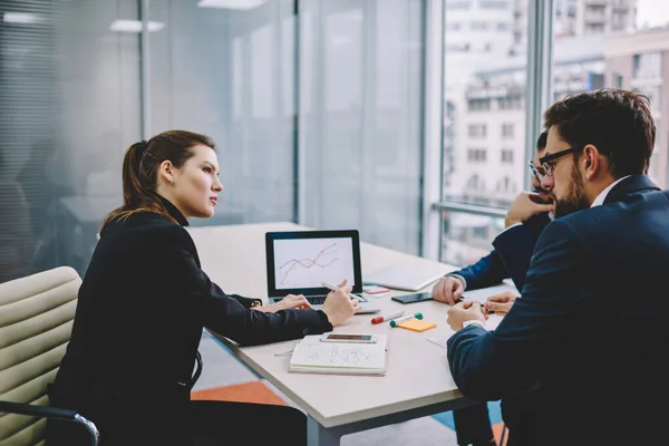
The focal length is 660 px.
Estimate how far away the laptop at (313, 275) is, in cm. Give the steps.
Endpoints: (265, 234), (378, 310)
True size ≈ 47.3 cm
Apparent size = √((378 − 265)² + (310 − 234)²) = 136 px
Depth = focal length × true size ÷ apparent size = 660 × 47.3 ÷ 136 = 229.5 cm
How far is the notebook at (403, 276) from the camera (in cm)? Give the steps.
Endpoints: (363, 279), (453, 269)
True size ≈ 36.0 cm
Apparent size = √((453 − 363)² + (279 − 269)²) = 91 px
Depth = focal length × true size ÷ apparent size = 660 × 36.0 ÷ 91 = 261.1 cm
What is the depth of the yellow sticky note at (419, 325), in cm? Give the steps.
Endpoints: (400, 322), (434, 328)
True size ≈ 10.1 cm
Apparent size = √((434 − 400)² + (328 − 322)²) = 35 px
Depth = focal length × true size ÷ apparent size = 660 × 10.1 ÷ 35 = 190.5 cm
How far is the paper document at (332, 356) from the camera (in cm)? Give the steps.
Endpoints: (292, 352), (387, 356)
True size ≈ 23.6 cm
Apparent size = √((387 − 292)² + (356 − 352)²) = 95 px
Depth = focal length × true size ÷ apparent size = 660 × 23.6 ÷ 95 = 164.0 cm
